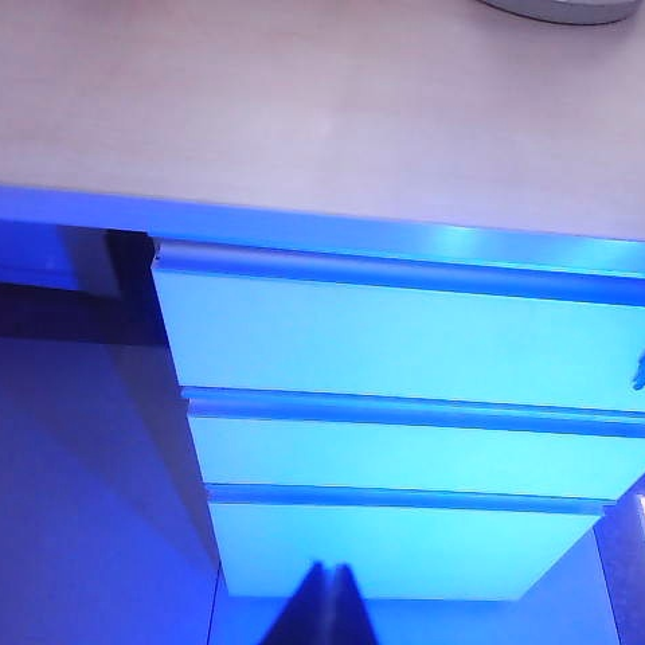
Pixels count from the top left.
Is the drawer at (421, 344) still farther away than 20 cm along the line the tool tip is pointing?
Yes.
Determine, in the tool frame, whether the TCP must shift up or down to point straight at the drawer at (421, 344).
Down.
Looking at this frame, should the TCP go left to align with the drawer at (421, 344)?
No.
